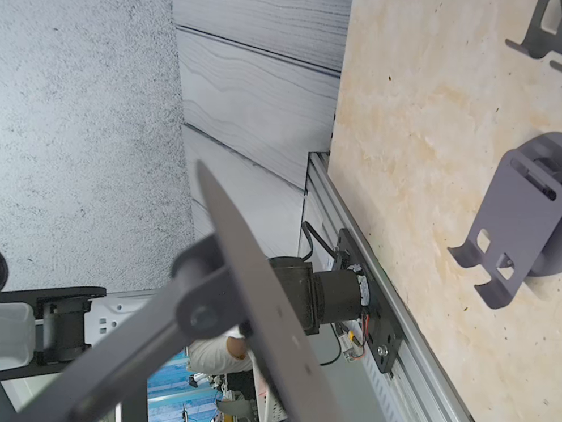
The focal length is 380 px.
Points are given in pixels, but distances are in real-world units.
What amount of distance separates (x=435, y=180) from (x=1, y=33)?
543 millimetres

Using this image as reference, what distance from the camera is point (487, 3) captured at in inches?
10.19

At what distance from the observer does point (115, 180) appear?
66.3cm

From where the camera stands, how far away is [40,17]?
558 mm

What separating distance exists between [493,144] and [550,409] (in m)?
0.17

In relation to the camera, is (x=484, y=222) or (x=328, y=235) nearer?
(x=484, y=222)

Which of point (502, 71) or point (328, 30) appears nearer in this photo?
point (502, 71)

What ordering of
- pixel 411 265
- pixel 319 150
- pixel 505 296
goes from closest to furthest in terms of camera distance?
1. pixel 505 296
2. pixel 411 265
3. pixel 319 150

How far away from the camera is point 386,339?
400mm

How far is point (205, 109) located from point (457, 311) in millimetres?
475

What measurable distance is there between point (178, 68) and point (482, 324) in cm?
51.7

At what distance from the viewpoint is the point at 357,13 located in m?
0.48

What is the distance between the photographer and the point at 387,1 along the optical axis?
404mm

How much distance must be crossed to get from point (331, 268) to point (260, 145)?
0.24 m

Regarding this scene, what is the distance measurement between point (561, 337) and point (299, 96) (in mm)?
516

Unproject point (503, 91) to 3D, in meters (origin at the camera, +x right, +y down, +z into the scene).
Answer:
(0.153, -0.077, 0.243)

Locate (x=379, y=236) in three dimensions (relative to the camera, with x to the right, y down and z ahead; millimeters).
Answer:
(118, 29, 438)

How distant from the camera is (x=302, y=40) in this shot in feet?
1.94

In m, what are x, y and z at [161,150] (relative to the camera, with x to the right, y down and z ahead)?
(-0.172, -0.082, 0.653)

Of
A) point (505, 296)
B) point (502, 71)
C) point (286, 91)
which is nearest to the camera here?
point (505, 296)

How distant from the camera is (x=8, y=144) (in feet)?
2.04

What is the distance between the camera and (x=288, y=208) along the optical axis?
735 mm

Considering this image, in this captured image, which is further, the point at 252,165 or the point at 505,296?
the point at 252,165
